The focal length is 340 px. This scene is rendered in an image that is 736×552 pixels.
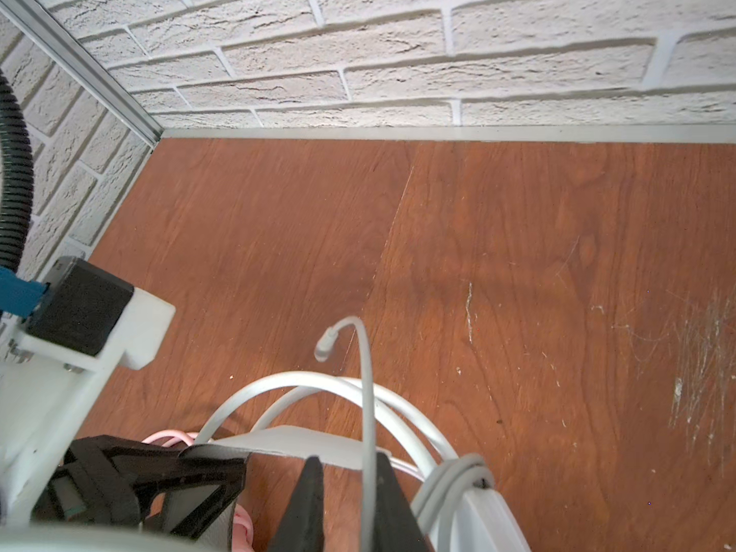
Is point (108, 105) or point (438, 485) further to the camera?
point (108, 105)

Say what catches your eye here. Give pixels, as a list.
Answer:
- thin cable [367,382]

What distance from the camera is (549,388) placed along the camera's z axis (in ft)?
0.89

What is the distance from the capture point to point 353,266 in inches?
14.78

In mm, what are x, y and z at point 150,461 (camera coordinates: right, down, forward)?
(-105, 83, 158)

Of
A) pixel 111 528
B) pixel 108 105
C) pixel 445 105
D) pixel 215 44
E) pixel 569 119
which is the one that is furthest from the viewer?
pixel 108 105

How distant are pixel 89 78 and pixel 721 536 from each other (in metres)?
0.90

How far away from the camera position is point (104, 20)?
479 millimetres

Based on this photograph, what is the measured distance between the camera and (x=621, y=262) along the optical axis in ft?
0.96

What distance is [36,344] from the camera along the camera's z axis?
0.381 feet

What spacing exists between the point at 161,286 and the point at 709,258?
0.58 meters

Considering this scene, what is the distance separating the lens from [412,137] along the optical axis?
0.43 metres

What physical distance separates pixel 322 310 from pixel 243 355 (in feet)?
0.34

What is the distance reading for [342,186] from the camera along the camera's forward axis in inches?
16.89

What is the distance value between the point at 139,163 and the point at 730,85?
86.4 cm

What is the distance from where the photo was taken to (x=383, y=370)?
0.32 m

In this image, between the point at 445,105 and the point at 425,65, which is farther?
the point at 445,105

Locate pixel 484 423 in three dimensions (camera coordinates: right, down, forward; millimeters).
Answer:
(90, 109, 276)
